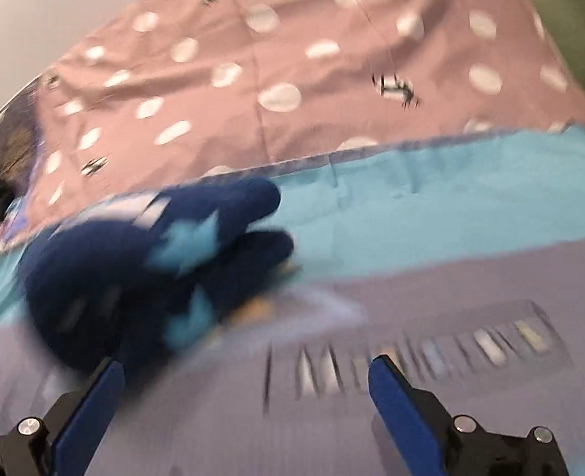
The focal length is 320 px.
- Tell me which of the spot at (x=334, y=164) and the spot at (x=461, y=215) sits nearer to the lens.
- the spot at (x=461, y=215)
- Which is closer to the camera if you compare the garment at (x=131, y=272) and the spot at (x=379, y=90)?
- the garment at (x=131, y=272)
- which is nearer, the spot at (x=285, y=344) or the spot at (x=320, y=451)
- the spot at (x=320, y=451)
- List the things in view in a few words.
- Gripper fingers, bundled dark blue patterned cloth, pink spotted fabric, light blue fabric, greyish fabric with markings
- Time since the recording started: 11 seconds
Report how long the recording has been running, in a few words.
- 11 seconds
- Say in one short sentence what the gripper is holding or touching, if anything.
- The gripper doesn't appear to be holding anything.
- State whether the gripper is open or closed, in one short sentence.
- The gripper is open.
